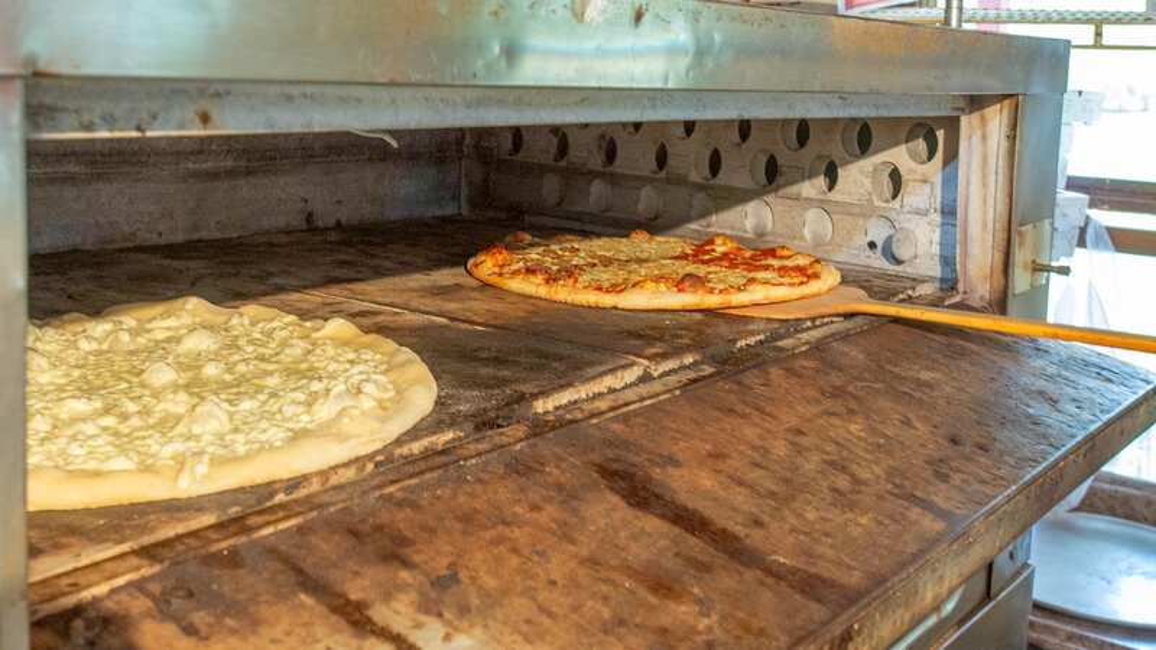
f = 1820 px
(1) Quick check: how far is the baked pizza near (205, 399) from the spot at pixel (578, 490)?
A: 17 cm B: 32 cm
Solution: B: 32 cm
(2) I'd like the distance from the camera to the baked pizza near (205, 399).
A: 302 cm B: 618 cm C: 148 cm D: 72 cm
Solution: C: 148 cm
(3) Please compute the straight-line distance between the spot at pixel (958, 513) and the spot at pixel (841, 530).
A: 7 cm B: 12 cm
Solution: B: 12 cm
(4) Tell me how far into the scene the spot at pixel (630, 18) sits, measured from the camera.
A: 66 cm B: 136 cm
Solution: B: 136 cm
